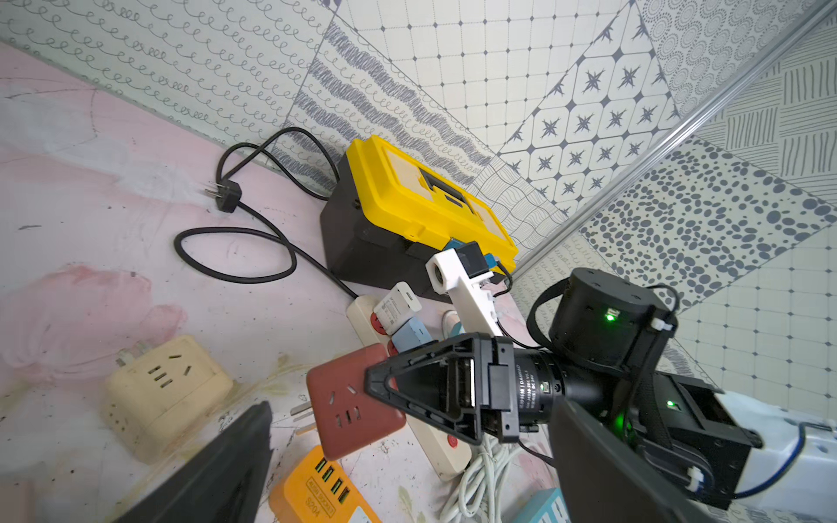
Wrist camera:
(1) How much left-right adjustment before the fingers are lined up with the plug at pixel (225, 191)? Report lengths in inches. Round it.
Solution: left 10
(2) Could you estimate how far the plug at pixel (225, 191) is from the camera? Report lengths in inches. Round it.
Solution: 16
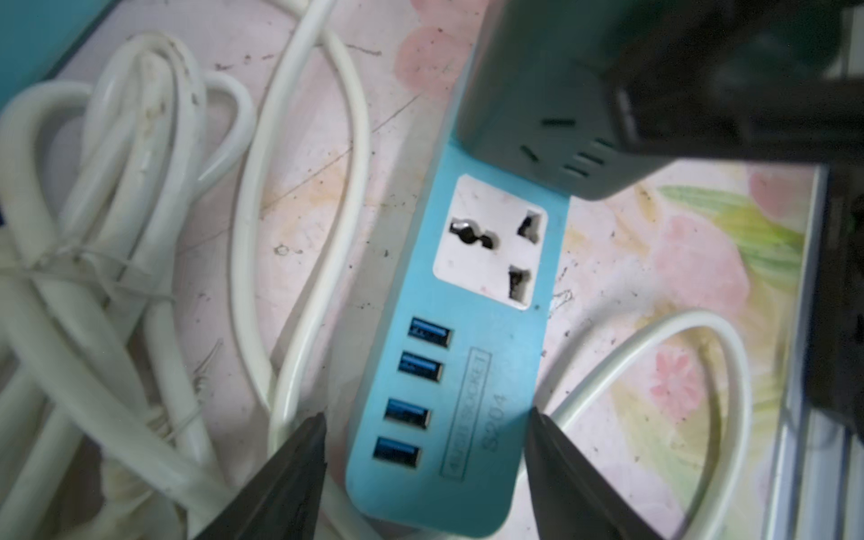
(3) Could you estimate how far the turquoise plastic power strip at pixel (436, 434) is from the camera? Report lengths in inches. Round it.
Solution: 3
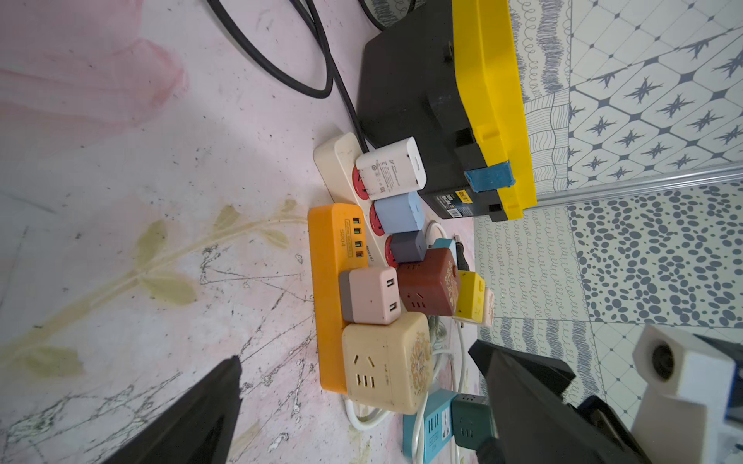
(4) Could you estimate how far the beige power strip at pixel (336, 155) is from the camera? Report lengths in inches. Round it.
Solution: 10
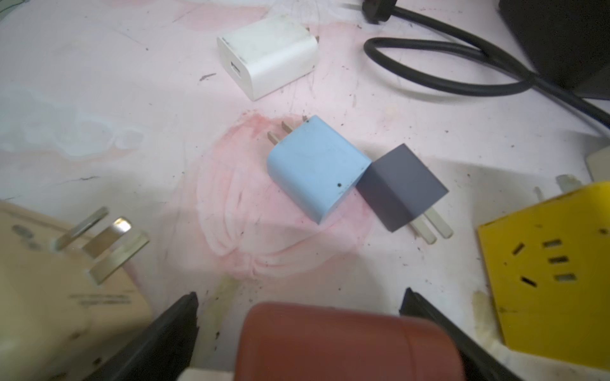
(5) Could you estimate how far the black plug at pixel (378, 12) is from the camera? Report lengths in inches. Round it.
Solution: 8
